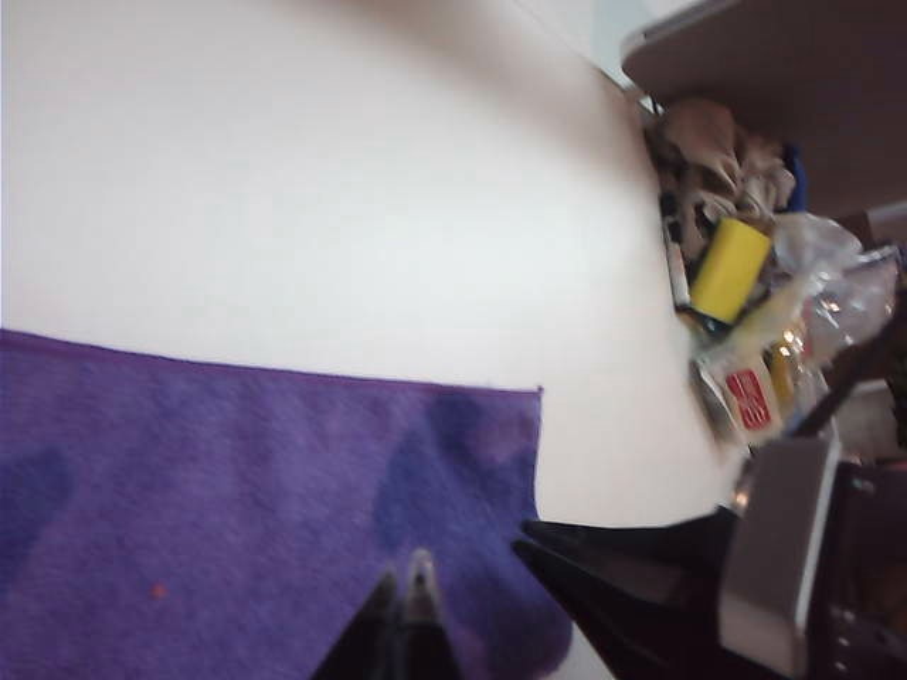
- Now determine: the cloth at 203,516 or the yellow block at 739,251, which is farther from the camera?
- The yellow block
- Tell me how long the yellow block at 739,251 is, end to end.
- 9.9 cm
